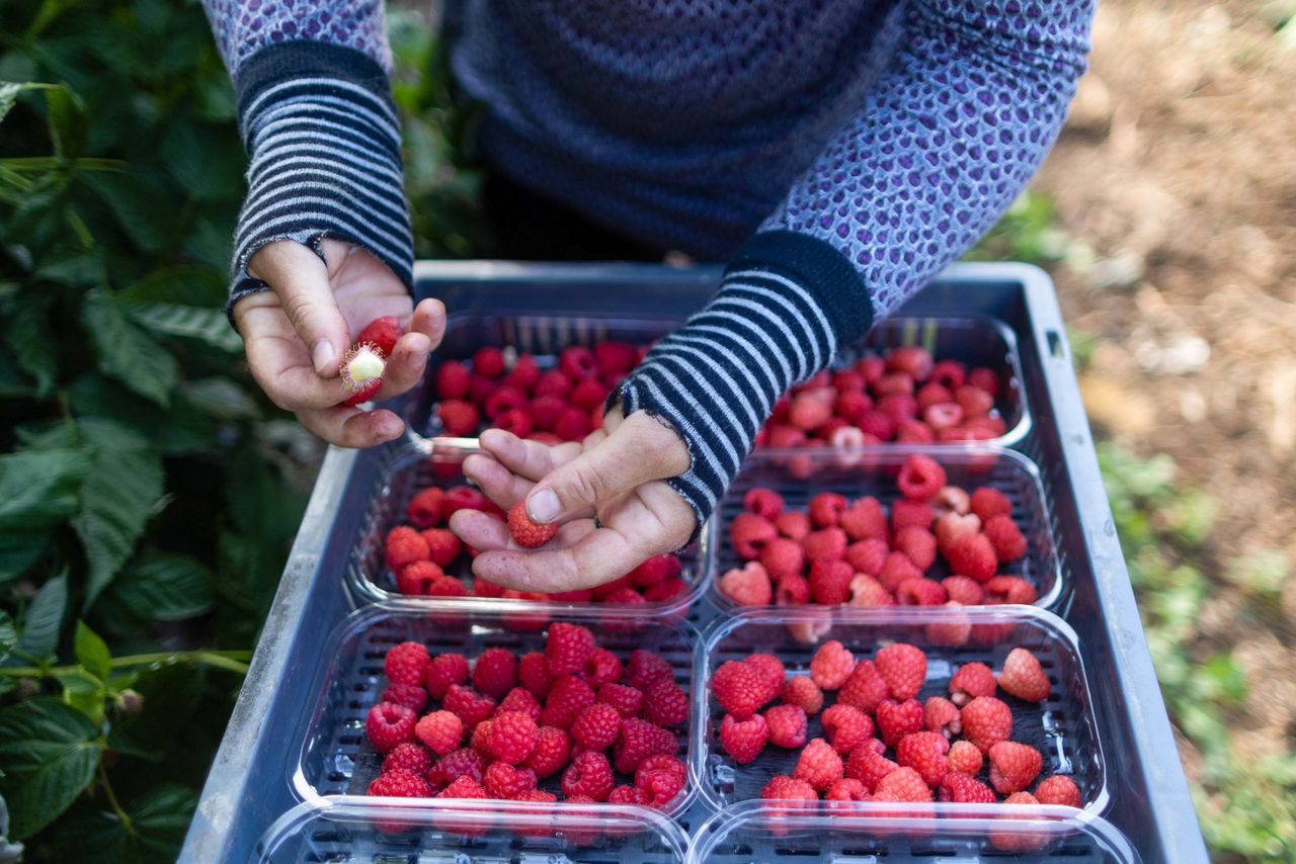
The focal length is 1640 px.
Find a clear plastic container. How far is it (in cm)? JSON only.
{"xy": [943, 660], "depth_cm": 77.2}
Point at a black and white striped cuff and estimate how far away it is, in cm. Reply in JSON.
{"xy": [748, 352], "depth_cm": 70.7}
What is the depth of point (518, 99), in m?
0.934
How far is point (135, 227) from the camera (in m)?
0.883
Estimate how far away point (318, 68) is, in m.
0.758
